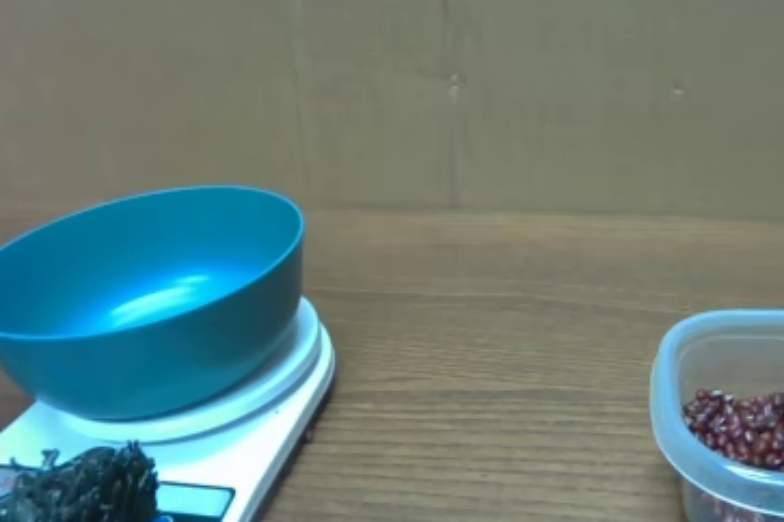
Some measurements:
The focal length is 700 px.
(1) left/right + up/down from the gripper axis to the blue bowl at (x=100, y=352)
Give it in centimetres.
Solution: Go 17.1 centimeters left and 10.1 centimeters down.
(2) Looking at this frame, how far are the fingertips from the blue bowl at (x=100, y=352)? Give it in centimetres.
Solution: That's about 26.6 centimeters.
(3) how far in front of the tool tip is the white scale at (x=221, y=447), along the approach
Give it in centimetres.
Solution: 19.4 centimeters from the fingertips.
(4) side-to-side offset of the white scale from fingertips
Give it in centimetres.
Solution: It comes to 13.5 centimeters left.
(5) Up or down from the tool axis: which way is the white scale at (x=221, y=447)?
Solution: You'd move down.
